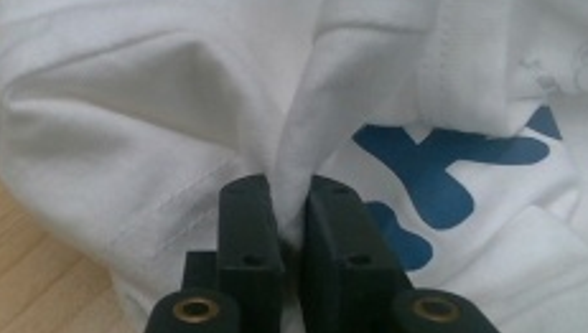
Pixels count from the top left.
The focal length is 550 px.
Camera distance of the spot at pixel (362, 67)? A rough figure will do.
4 inches

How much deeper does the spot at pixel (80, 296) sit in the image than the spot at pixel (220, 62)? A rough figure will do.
1 inch

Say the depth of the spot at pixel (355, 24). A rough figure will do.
4 inches

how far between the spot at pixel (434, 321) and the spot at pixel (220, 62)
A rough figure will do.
2 inches

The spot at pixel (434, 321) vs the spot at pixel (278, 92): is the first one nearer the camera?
yes

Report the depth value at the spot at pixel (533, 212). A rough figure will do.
4 inches

